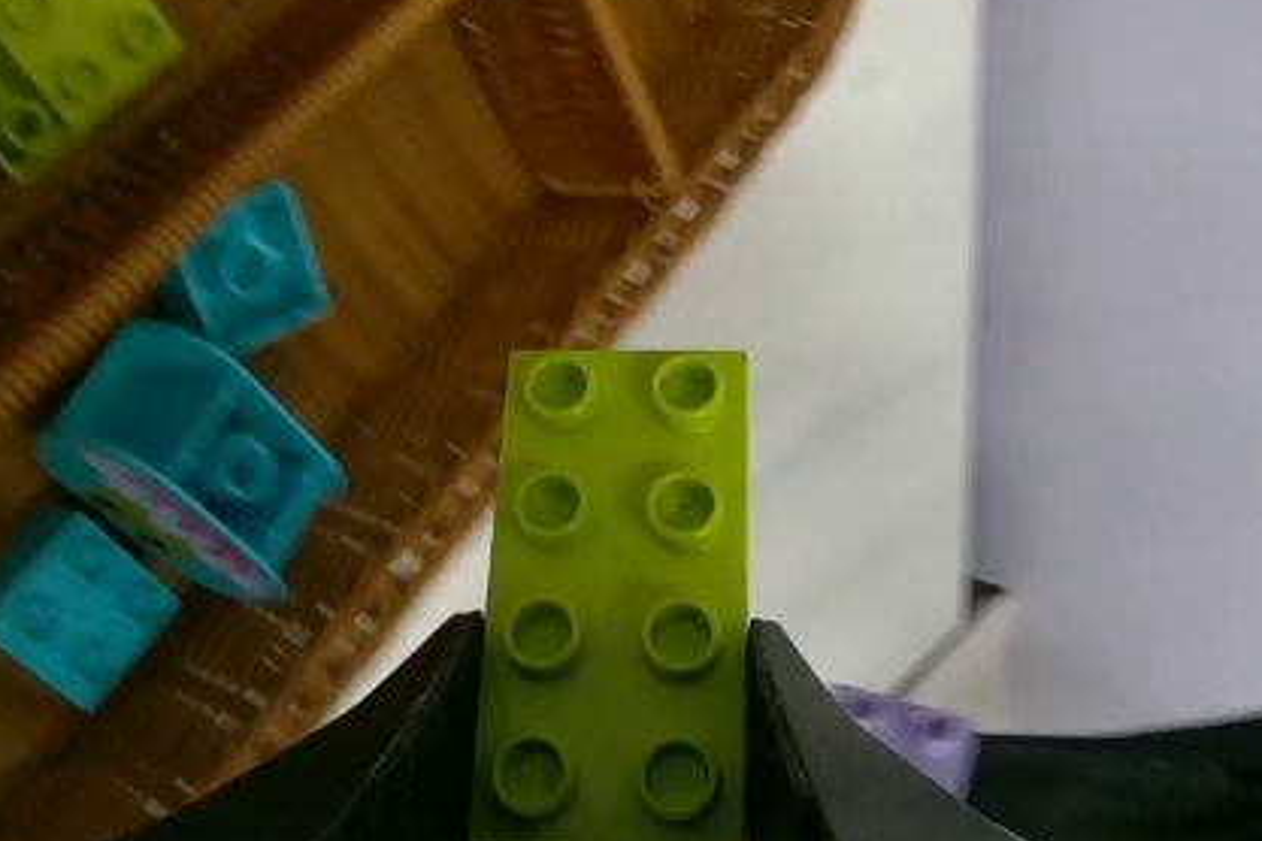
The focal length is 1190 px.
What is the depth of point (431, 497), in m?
0.293
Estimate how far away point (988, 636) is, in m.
0.765
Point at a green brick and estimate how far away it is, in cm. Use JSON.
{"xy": [615, 609], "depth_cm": 14.1}
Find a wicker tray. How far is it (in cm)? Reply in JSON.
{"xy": [506, 4], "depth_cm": 31.5}
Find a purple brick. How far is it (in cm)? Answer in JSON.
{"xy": [939, 742], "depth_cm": 25.9}
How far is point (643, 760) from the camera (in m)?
0.130
